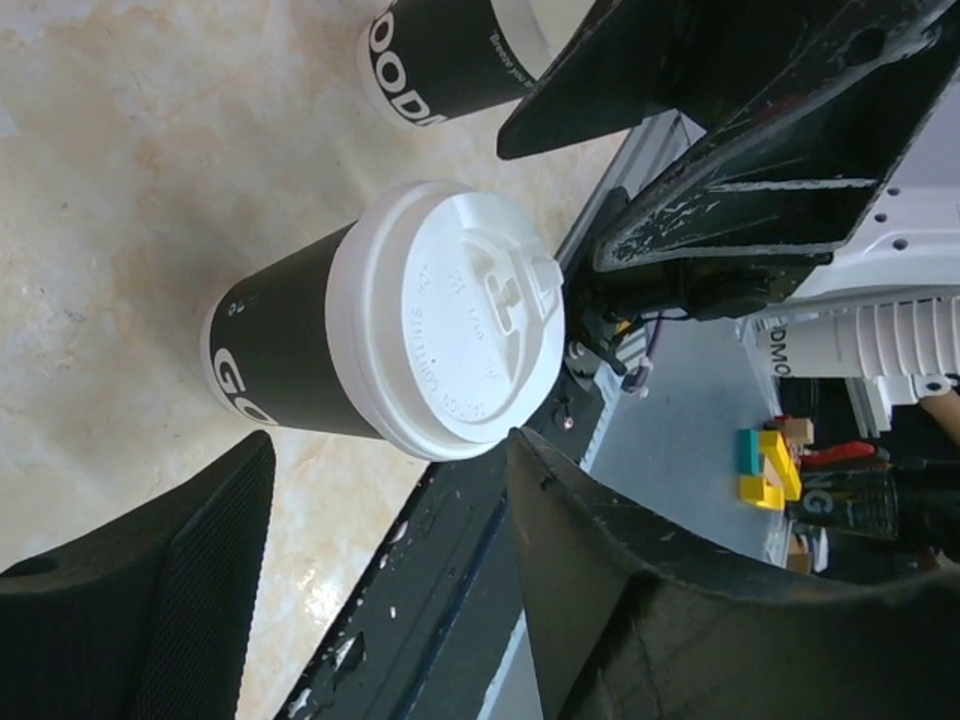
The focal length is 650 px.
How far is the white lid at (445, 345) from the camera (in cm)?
19.8
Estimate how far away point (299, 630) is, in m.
0.289
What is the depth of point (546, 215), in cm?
48.6
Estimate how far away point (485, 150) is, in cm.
43.3
